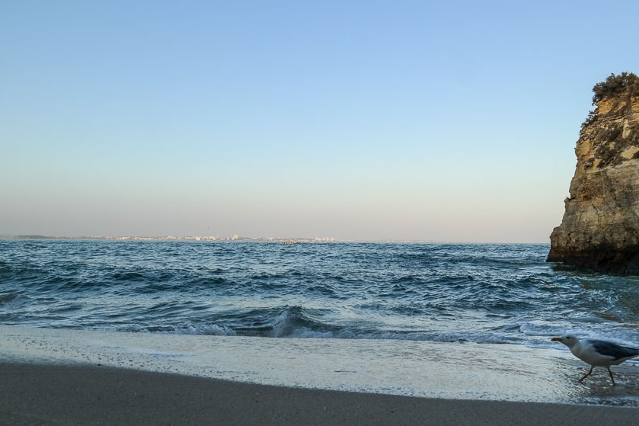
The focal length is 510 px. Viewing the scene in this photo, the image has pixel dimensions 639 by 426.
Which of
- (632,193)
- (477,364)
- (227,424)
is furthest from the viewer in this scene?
(632,193)

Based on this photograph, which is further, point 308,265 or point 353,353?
point 308,265

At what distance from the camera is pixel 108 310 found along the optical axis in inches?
436

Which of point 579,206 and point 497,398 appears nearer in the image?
point 497,398

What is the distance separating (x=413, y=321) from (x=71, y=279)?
40.7ft

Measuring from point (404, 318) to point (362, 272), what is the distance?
12.9 m

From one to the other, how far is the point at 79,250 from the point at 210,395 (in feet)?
166

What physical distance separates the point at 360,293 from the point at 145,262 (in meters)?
17.5

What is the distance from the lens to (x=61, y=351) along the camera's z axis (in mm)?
5909

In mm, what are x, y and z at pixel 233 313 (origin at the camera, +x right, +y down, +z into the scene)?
(-1824, 2121, 10707)

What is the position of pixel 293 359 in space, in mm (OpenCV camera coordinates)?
(-317, 1757, 6130)

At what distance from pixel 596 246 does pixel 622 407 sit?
896 inches

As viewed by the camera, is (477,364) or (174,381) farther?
(477,364)

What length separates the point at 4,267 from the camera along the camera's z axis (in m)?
21.8

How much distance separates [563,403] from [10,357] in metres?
5.37

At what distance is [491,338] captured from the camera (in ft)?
26.5

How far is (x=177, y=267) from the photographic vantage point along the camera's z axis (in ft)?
80.9

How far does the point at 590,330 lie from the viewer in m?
9.12

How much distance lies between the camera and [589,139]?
26603 mm

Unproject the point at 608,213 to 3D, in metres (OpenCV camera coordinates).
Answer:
(13.18, 0.00, 23.61)

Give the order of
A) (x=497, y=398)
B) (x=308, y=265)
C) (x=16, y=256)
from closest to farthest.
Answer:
1. (x=497, y=398)
2. (x=308, y=265)
3. (x=16, y=256)

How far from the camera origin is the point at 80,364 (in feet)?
16.8

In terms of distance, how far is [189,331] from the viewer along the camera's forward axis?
8.61 metres
